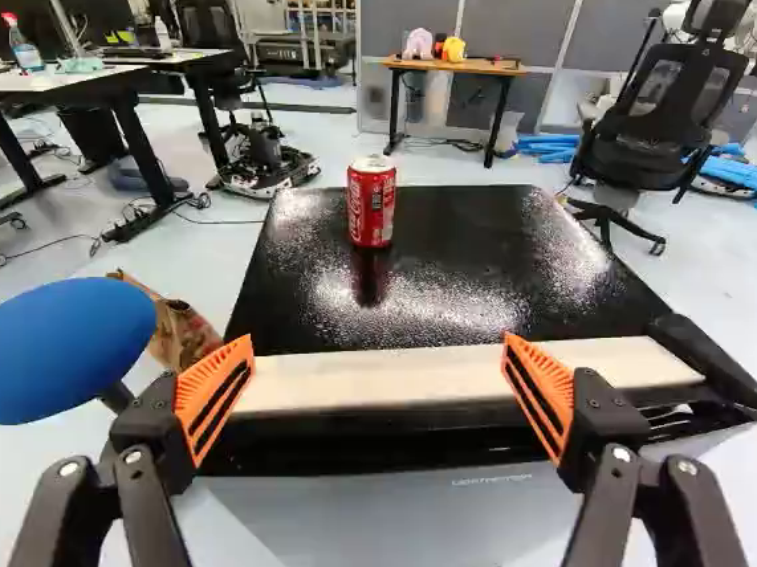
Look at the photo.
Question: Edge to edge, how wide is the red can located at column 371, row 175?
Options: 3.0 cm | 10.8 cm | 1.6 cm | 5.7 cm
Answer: 5.7 cm

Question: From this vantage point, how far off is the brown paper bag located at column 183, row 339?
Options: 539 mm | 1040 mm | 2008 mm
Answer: 1040 mm

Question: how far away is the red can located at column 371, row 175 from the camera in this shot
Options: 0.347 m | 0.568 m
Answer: 0.347 m

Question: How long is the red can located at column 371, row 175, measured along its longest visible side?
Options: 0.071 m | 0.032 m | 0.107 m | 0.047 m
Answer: 0.107 m

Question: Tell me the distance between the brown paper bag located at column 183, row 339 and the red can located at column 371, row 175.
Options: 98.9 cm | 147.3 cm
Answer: 98.9 cm

